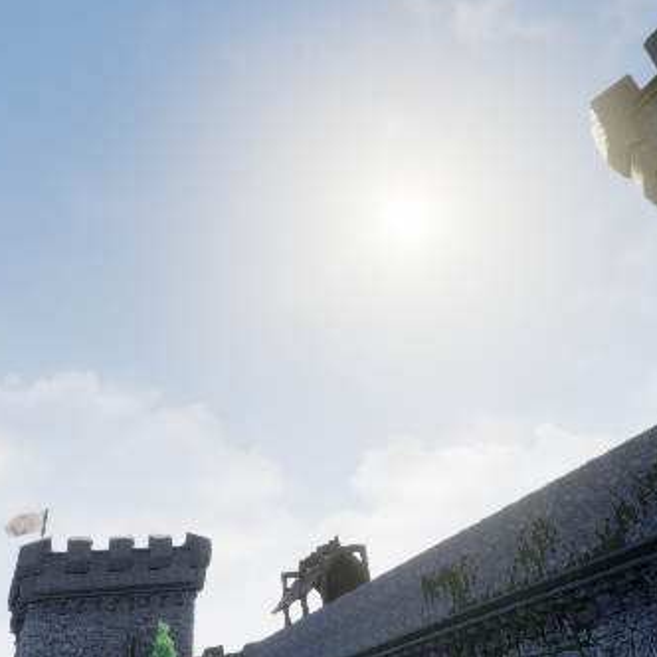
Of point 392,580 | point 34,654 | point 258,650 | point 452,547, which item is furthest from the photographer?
point 258,650

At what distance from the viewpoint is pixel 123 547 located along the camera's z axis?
44.5 metres

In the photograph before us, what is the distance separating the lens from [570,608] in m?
20.6

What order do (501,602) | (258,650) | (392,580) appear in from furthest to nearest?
(258,650) > (392,580) > (501,602)

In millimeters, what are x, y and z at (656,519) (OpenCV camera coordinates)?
(8817, 4929, 17540)

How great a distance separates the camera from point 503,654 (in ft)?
77.3

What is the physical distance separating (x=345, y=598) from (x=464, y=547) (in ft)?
35.3

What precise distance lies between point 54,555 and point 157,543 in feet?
20.3

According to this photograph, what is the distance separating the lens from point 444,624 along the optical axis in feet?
85.5

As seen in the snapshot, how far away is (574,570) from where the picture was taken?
2003cm

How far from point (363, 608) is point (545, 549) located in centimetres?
1330

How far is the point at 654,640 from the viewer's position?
18.1 meters

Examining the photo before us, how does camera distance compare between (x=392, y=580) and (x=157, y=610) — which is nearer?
(x=392, y=580)

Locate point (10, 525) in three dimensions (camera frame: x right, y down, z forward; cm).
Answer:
(-2276, 1358, 4962)

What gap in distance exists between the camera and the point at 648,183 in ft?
47.6

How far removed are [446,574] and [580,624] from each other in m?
6.46

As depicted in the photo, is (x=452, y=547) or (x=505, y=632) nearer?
(x=505, y=632)

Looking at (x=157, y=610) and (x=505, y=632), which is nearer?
(x=505, y=632)

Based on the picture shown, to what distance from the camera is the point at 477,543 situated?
80.2 ft

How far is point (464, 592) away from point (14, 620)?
36.0 m

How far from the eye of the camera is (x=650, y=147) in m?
14.4

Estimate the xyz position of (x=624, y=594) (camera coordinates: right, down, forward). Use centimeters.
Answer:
(847, 734, 1900)

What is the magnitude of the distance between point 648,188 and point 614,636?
12838mm
